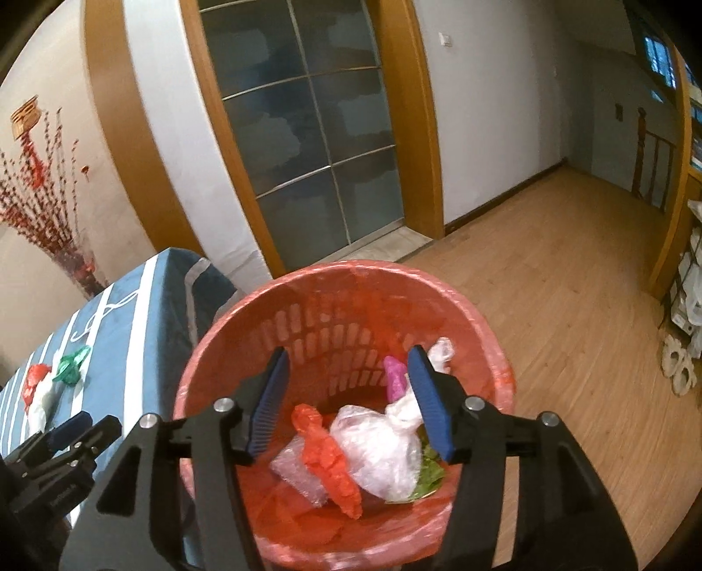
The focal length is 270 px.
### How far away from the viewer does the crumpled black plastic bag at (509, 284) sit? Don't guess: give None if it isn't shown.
None

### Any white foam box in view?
No

### Find the red plastic basket. Give the pixel, then the depth in m. Don't guess: give None if it isn't shown.
(333, 280), 0.29 m

### Give a pixel on a red bag, and its distance along the optical axis in m. Don't guess: give None if it isn't shown.
(329, 456), 0.26 m

